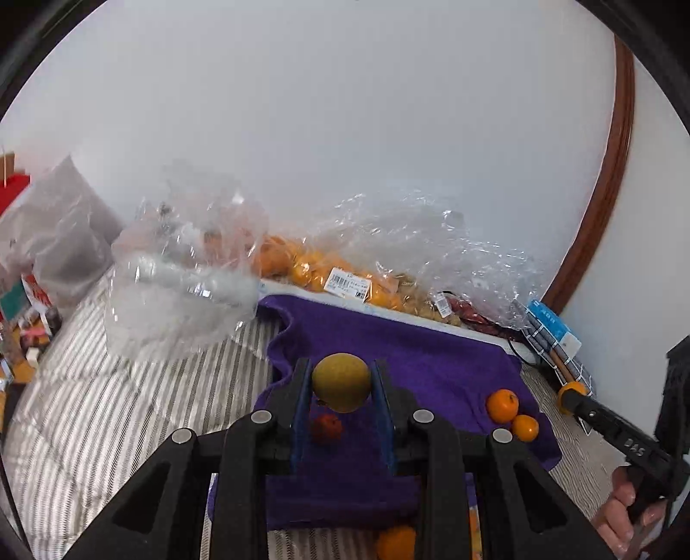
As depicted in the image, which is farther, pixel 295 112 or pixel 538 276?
pixel 538 276

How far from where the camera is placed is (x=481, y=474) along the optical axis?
0.059 metres

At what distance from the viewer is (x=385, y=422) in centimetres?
8.0

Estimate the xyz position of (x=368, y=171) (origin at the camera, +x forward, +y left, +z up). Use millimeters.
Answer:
(380, -43, 198)

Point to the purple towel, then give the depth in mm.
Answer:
(431,358), 319 mm

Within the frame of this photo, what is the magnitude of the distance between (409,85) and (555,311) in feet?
2.302

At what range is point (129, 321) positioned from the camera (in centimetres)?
13.8

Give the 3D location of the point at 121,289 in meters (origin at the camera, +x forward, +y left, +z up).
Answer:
(0.141, 0.156, 0.006)

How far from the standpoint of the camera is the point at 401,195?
40.7cm

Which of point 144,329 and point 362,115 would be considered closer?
point 144,329

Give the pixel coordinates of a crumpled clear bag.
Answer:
(181, 276)

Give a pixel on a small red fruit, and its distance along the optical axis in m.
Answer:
(327,429), 0.180 m

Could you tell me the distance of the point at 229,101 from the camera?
0.280m

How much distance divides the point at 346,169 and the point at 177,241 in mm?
273

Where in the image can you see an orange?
(395, 543)

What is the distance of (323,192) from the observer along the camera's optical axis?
385 mm

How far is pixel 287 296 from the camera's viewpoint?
0.268 metres

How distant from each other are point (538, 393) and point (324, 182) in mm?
512

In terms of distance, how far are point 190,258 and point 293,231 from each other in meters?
0.204

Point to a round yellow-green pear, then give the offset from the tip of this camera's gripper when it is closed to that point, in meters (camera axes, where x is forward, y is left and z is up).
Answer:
[341,382], offset (-0.023, 0.000, -0.001)

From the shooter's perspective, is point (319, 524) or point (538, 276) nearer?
point (319, 524)

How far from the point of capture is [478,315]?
42.9 centimetres
